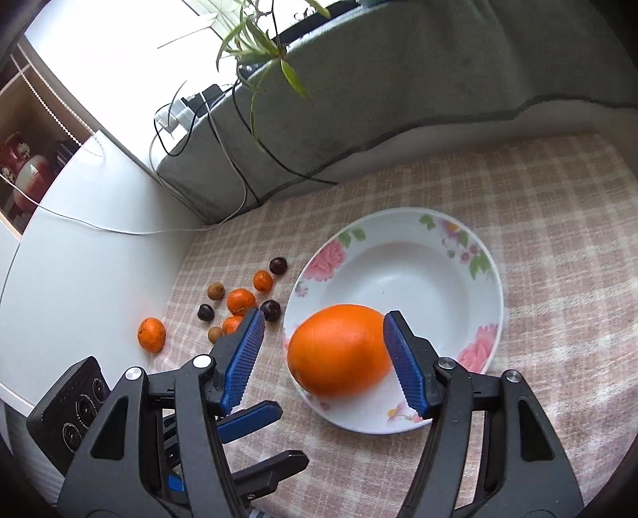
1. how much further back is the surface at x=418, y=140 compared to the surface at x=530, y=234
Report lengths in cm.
11.3 cm
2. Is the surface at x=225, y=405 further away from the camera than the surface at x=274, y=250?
no
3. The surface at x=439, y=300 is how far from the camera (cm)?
17.6 cm
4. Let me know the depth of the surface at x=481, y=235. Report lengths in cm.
18.6 cm
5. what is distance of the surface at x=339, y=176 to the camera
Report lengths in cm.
35.1 cm
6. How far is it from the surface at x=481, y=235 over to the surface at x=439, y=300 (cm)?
7.4 cm
